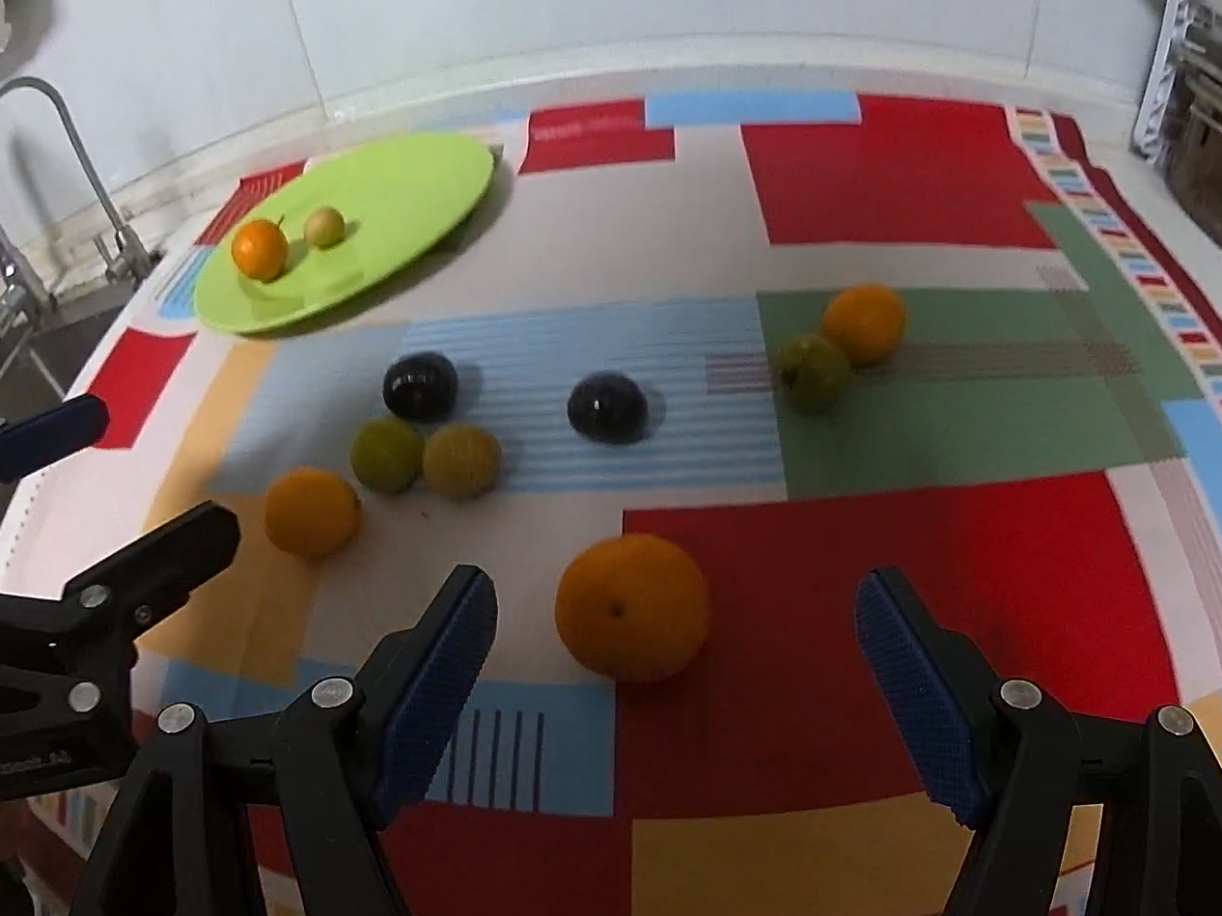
Prompt: If the green plate at pixel <402, 191> is the target, which direction of camera turn would correct the aim, left or right?
Response: left

Prompt: Moving the larger orange at pixel <631, 605> and the green fruit at pixel <814, 374> only sideways so that one eclipses the other as seen from the camera, which does the eclipsing, the green fruit at pixel <814, 374> or the larger orange at pixel <631, 605>?
Response: the larger orange

Prompt: If the arm reached for the image centre instead of the green plate at pixel <402, 191>, which way would it be off from the green plate at pixel <402, 191>, left or right?
Response: right

Prompt: If the camera focused exactly on the larger orange at pixel <631, 605>, would the green fruit at pixel <814, 374> be blurred because it lies in front of the focus or behind the focus?
Response: behind the focus

